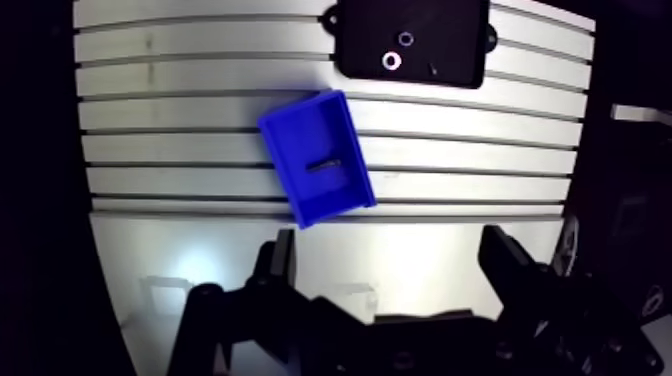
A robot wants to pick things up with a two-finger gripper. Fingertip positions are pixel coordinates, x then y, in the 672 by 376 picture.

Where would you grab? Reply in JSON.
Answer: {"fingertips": [[343, 151], [366, 144]]}

